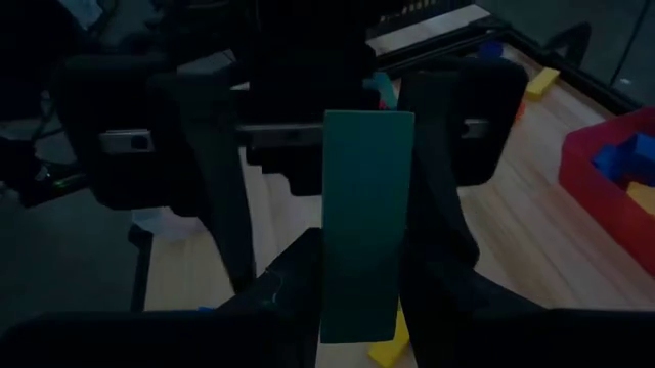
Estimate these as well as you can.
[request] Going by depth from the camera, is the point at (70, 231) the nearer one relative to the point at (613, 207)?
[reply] No.
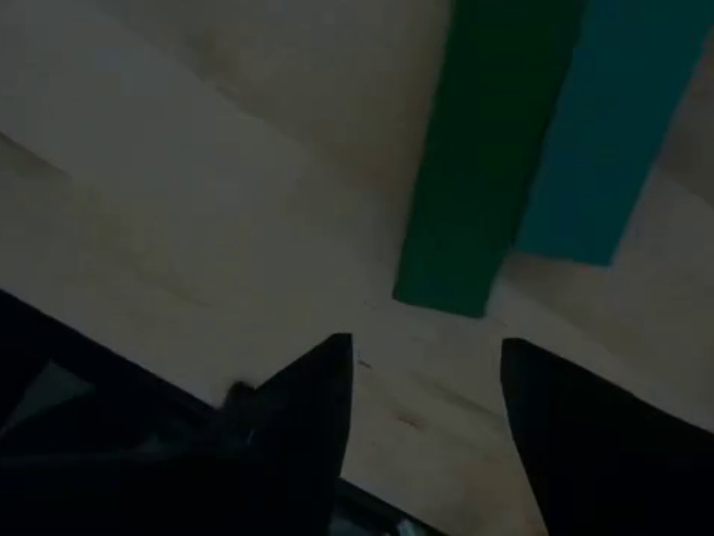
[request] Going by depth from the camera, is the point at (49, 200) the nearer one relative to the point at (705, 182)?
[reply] No.
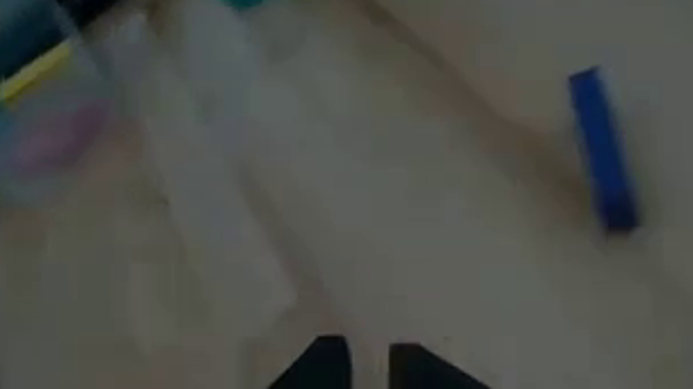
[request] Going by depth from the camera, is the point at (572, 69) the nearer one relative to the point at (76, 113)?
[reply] Yes.
